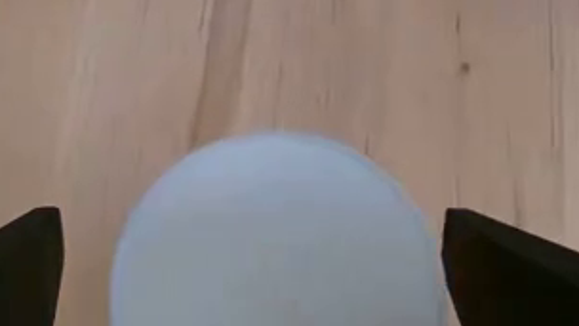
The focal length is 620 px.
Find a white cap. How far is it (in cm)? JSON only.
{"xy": [277, 294], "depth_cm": 8.1}
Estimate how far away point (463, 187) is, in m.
0.151
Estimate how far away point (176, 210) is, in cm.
8.5
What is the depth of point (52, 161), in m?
0.155
